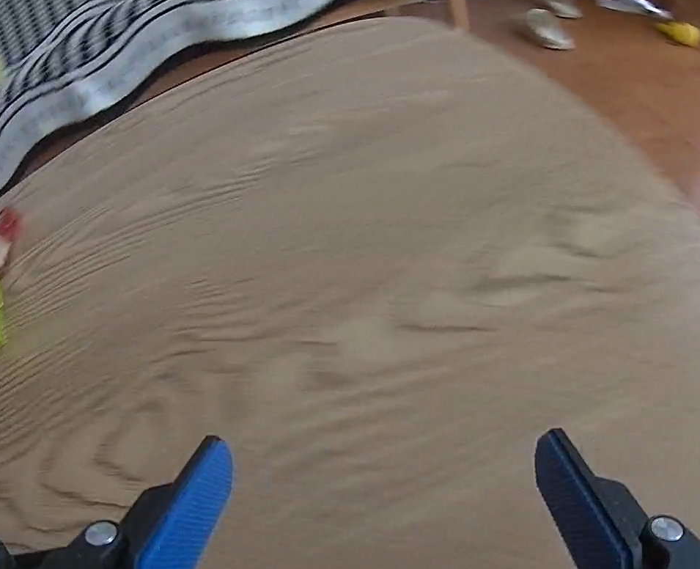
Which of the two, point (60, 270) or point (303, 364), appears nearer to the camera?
point (303, 364)

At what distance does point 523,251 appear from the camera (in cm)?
20.1

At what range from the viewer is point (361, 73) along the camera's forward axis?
341 mm

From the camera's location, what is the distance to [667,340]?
156 millimetres

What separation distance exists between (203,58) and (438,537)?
99.4cm

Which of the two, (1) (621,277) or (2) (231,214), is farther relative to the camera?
(2) (231,214)

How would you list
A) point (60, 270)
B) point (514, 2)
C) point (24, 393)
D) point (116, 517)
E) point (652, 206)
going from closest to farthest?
point (116, 517), point (652, 206), point (24, 393), point (60, 270), point (514, 2)

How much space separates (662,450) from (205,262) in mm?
244

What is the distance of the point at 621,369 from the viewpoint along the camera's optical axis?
6.11 inches

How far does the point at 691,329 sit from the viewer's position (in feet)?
0.511

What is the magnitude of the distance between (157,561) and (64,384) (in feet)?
0.674

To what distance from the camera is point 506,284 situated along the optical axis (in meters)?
0.192

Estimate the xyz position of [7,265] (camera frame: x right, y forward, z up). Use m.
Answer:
(-0.317, 0.327, 0.026)

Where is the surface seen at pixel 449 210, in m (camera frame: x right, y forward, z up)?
(0.051, 0.226, 0.039)

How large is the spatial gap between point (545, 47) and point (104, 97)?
1229 millimetres

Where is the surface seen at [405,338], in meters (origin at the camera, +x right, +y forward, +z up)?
(0.024, 0.189, -0.023)

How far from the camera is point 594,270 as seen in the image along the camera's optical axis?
186mm

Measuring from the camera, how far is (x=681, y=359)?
15.0 cm

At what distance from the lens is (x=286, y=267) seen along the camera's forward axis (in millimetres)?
230

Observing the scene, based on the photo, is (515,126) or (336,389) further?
(515,126)

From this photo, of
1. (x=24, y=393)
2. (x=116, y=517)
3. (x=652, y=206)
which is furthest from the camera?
(x=24, y=393)

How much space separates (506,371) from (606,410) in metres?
0.044

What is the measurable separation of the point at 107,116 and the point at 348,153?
2.839 feet
